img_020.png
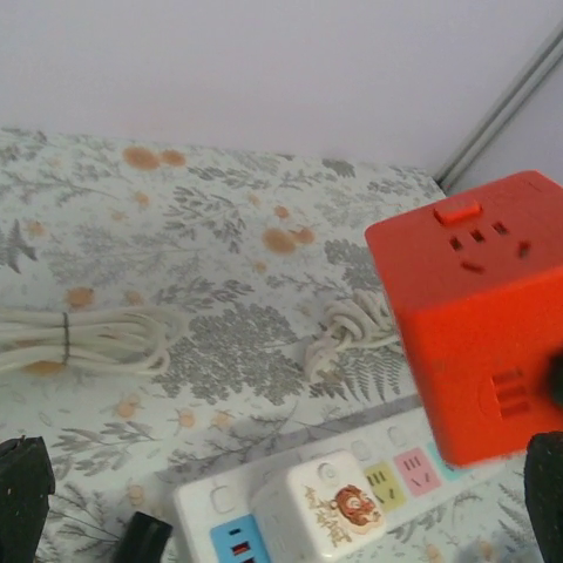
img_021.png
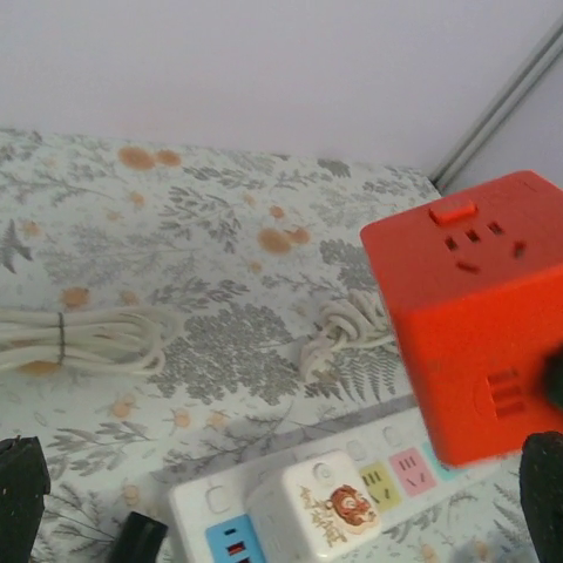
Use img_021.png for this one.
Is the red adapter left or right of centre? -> Right
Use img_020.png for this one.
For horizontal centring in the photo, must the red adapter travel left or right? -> Left
